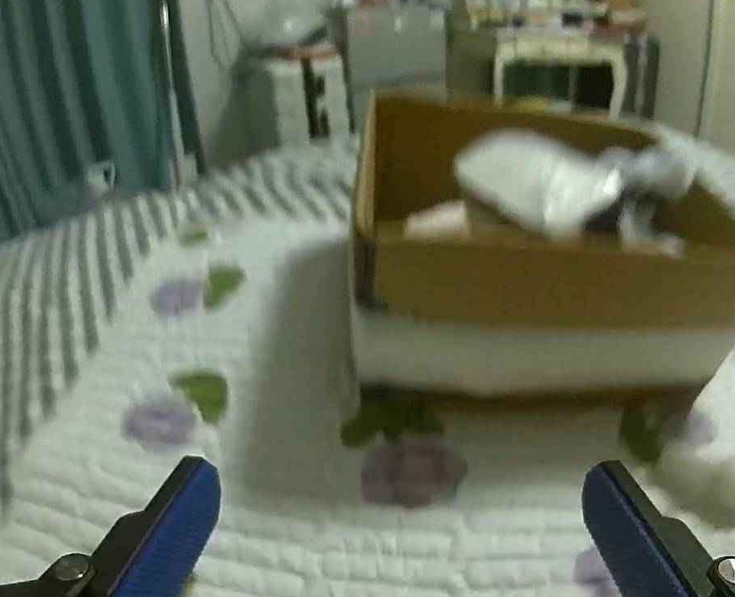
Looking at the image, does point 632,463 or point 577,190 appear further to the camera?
point 632,463

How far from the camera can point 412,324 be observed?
192 millimetres

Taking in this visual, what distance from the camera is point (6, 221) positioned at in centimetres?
162.4

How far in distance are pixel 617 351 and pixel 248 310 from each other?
21.1cm

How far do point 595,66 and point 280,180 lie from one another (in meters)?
2.21

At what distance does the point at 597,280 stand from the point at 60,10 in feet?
6.79

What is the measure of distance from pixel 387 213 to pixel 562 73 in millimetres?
2282

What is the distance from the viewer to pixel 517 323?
0.625 ft

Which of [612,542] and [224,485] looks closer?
[612,542]

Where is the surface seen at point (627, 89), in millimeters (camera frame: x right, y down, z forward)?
(1221, -1025, 2018)

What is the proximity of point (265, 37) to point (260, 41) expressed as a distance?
0.217 ft

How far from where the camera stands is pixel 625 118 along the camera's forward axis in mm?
2095

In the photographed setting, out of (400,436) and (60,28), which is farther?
(60,28)

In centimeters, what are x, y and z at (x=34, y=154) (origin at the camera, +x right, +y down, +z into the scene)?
(-132.4, -58.6, 161.7)

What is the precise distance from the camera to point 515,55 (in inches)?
68.99

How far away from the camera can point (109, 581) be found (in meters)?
0.06

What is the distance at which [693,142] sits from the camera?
0.55 m

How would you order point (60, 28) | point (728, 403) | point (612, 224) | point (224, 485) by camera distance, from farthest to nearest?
point (60, 28)
point (728, 403)
point (224, 485)
point (612, 224)

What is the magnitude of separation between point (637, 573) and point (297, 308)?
9.91 inches

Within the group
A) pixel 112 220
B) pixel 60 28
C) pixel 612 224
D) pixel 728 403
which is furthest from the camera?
pixel 60 28

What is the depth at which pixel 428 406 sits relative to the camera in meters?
0.24

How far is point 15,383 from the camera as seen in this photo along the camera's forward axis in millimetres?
264

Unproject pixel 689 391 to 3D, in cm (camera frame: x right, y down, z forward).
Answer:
(17.5, 4.9, 23.0)
